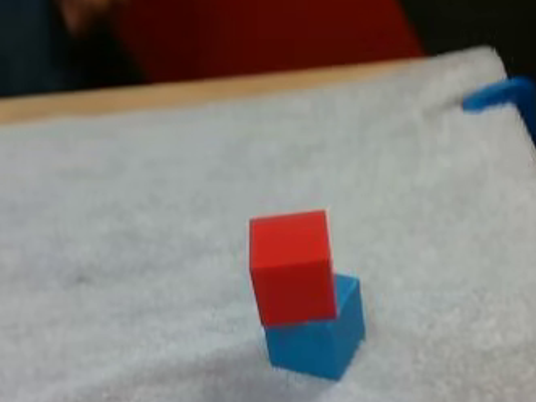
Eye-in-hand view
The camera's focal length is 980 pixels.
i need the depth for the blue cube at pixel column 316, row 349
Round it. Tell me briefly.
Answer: About 20 inches.
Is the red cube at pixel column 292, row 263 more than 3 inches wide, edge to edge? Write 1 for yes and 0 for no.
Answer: 0
